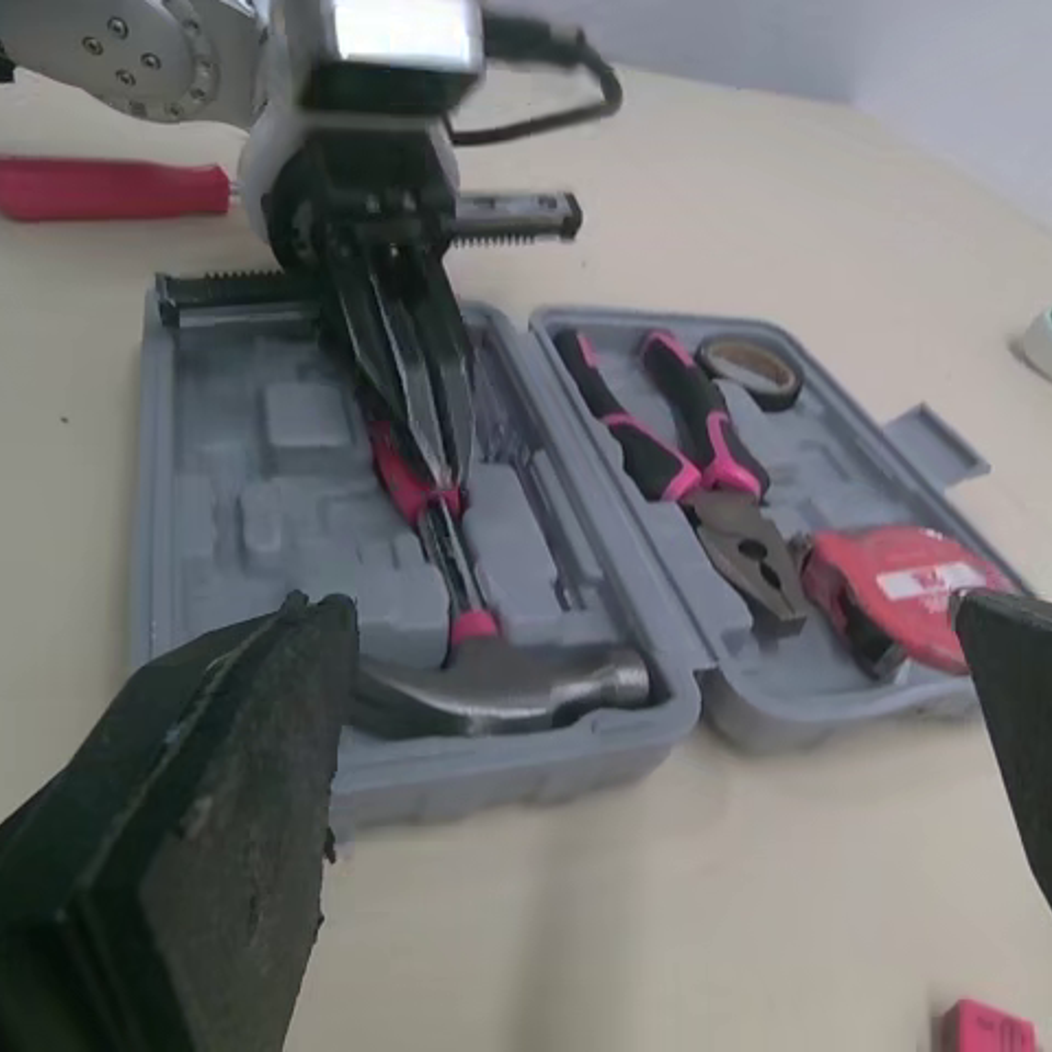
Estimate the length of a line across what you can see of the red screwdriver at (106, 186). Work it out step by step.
Real span ≈ 2.2 cm
Endpoints: (106, 161), (106, 220)
Apparent span = 220 − 161 = 59 px
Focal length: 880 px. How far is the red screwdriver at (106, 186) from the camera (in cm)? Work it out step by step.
Depth = focal length × real span / apparent span = 880 × 2.2 / 59 = 32.8 cm
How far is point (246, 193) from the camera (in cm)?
26.9
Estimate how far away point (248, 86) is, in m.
0.31
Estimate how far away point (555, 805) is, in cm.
19.3
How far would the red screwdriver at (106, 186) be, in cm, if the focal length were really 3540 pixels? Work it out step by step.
Depth = focal length × real span / apparent span = 3540 × 2.2 / 59 = 132.0 cm
